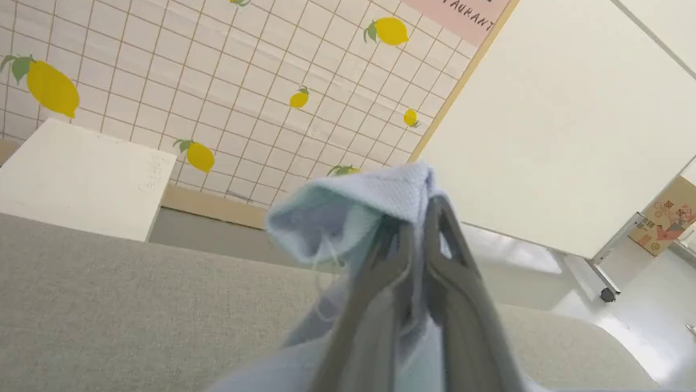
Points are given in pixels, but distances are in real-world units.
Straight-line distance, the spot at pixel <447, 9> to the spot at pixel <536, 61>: 42.4cm.
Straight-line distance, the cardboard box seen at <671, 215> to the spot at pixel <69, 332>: 307.6cm.
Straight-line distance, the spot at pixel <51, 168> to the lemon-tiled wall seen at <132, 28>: 26.1cm.
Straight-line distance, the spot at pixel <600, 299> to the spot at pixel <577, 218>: 41.7cm.
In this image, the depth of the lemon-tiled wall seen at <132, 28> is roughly 67.0cm.
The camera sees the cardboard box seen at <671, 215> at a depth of 228.8cm.
